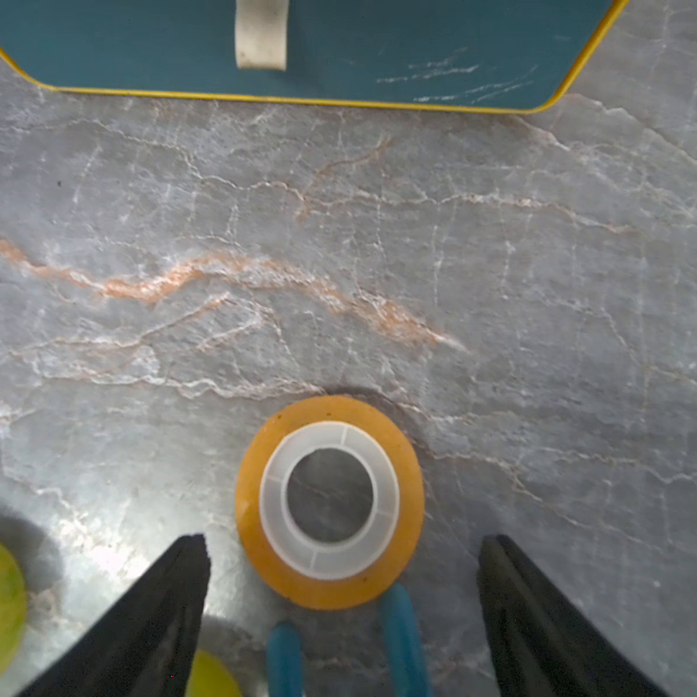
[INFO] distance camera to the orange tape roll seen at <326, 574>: 0.108 m
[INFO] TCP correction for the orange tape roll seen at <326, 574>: 0.004 m left / 0.015 m down
